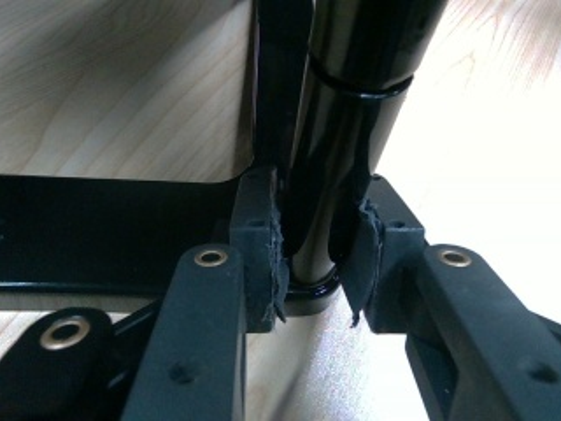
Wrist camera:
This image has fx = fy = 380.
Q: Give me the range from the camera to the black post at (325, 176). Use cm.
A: Its depth is about 7.8 centimetres.
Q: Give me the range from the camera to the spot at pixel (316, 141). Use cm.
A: Its depth is about 7.3 centimetres.
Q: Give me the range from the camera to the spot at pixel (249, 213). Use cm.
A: Its depth is about 8.5 centimetres.
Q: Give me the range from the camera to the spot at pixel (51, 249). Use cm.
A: Its depth is about 10.3 centimetres.
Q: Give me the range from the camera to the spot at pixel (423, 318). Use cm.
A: Its depth is about 7.4 centimetres.
